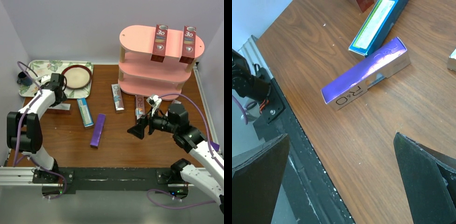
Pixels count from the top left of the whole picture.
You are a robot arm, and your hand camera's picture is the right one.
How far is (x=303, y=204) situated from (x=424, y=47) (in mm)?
409

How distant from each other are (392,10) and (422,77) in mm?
158

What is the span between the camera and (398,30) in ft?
1.347

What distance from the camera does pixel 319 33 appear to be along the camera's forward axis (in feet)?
1.736

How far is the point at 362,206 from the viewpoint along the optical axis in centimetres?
33.2

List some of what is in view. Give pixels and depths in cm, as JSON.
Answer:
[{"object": "purple carton", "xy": [365, 75], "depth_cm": 35.6}]

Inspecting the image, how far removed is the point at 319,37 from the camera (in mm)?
524

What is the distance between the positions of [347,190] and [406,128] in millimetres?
164

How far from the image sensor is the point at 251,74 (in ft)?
1.491

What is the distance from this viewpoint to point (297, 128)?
45.6 centimetres

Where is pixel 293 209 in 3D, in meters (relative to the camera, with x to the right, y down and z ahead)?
(-0.109, 0.209, 0.387)

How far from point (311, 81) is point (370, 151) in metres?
0.245

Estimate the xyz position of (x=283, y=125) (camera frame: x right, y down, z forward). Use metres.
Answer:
(-0.159, 0.036, 0.478)

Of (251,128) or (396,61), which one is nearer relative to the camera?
(396,61)

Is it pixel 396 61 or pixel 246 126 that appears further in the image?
pixel 246 126

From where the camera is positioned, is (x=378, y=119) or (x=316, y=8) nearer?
(x=378, y=119)

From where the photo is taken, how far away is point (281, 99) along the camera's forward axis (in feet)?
1.671

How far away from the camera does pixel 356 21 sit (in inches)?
18.70
